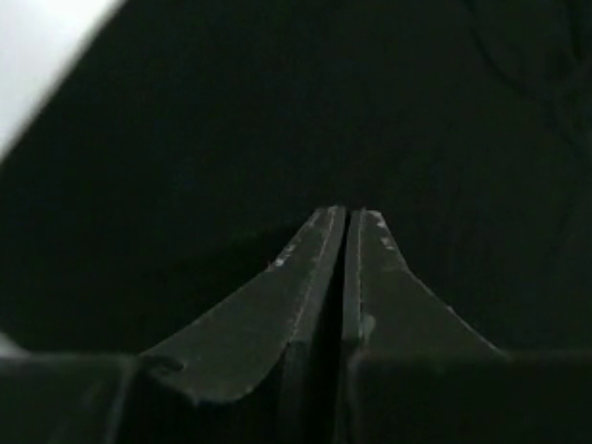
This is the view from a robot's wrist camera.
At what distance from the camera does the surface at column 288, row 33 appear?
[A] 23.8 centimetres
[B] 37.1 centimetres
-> [B] 37.1 centimetres
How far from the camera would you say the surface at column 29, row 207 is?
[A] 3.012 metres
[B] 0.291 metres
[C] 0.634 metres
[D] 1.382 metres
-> [B] 0.291 metres
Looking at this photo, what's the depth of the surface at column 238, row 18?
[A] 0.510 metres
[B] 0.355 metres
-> [B] 0.355 metres
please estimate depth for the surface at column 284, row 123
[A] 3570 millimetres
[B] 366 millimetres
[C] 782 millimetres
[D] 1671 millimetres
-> [B] 366 millimetres
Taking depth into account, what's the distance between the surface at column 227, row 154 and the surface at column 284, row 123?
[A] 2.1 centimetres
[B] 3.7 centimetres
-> [B] 3.7 centimetres
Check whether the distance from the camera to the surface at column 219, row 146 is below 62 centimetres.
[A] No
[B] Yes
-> [B] Yes
